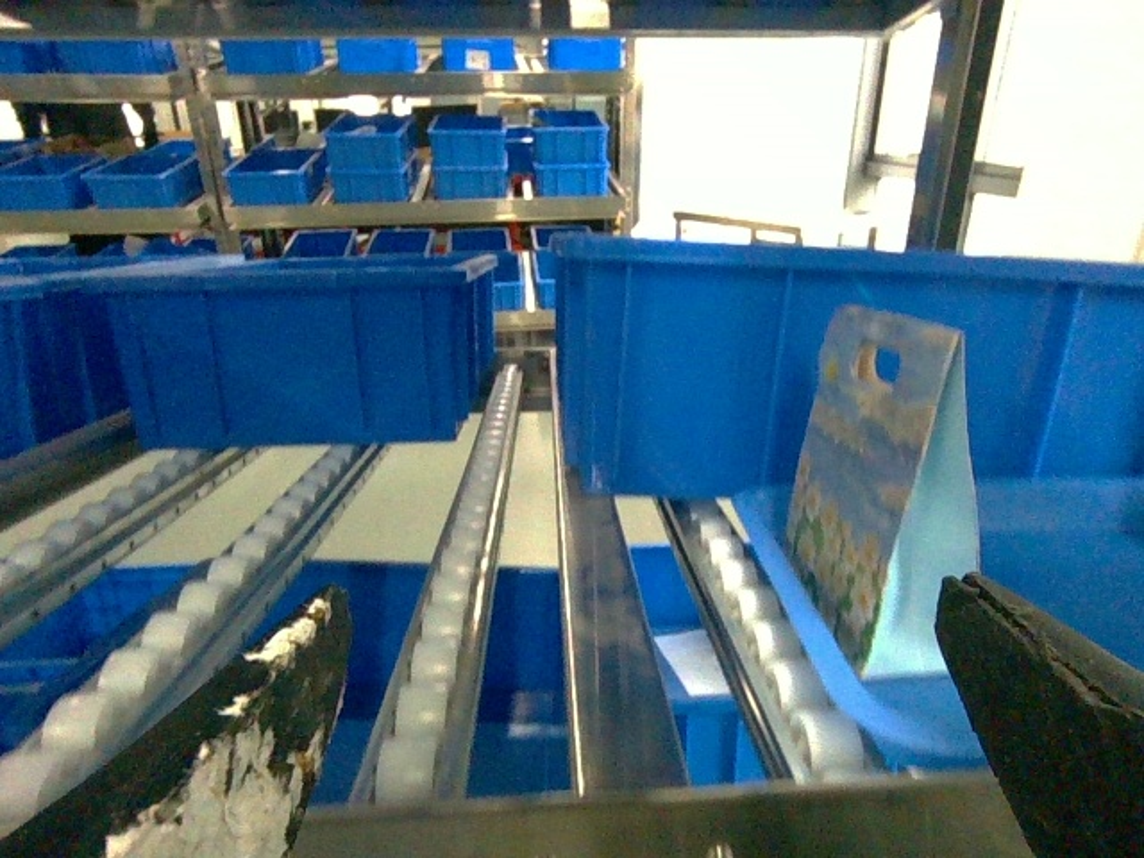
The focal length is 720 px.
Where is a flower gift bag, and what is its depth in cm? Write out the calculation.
Location: (883, 504)
Edge pixels: (883, 313), (883, 674)
Apparent size = 674 - 313 = 361 px
Actual size: about 16.2 cm
Depth = focal length * actual size / apparent size = 720 * 16.2 / 361 = 32.3 cm
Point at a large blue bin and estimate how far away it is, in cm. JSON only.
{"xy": [689, 394], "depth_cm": 46.7}
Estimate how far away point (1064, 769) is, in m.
0.078
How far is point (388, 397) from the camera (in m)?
0.705
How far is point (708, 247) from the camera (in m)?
0.431
